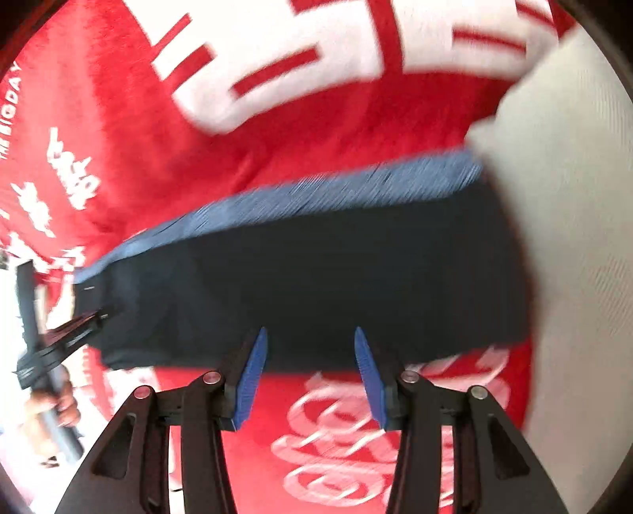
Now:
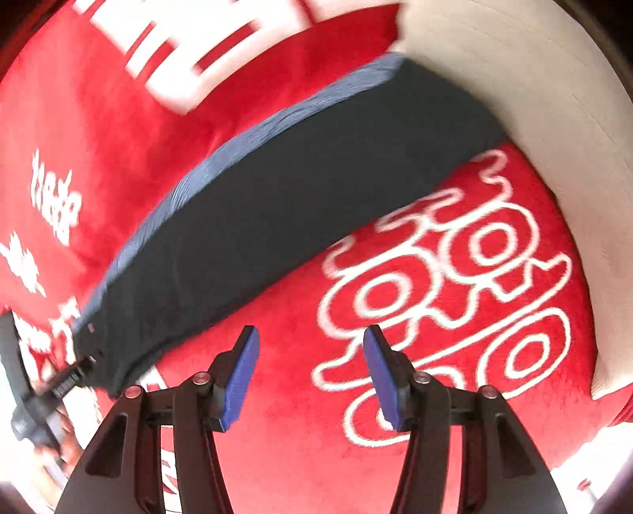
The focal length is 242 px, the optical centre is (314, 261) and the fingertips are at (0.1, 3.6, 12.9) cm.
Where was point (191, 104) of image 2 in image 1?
[223, 128]
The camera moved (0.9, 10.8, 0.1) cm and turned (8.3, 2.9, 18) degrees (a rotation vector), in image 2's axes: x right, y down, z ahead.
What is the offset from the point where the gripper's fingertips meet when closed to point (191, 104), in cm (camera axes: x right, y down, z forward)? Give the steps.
In image 1: (223, 128)
Lens distortion: too large to triangulate
Estimated depth ≈ 18.3 cm
Right of the camera ≈ -12.4 cm
Down from the camera ≈ -15.9 cm
Offset = (right, down, depth) − fingertips = (-12.4, -15.9, 18.3) − (0.1, 3.6, 12.9) = (-12.5, -19.5, 5.4) cm
If I closed now, would that point be between the fingertips? no
